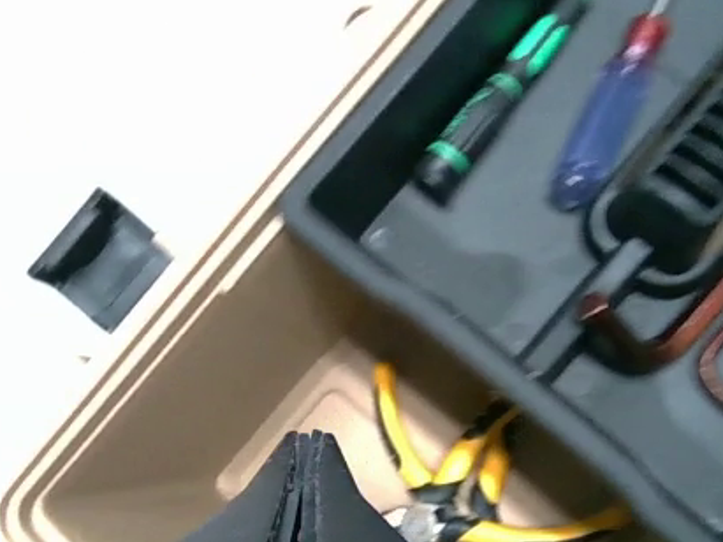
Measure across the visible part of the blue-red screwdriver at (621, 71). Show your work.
Actual span ≈ 1.8 cm
Opposite edges: (605, 63), (649, 85)
Span in the image = √((649 − 605)² + (85 − 63)²) = 49 px
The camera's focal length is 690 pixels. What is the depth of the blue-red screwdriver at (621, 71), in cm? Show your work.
Depth = focal length × actual span / span in the image = 690 × 1.8 / 49 = 25.3 cm
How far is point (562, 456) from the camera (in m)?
0.36
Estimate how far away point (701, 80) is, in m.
0.25
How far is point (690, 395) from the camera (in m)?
0.24
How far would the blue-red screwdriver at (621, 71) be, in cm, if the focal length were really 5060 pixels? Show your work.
Depth = focal length × actual span / span in the image = 5060 × 1.8 / 49 = 185.9 cm
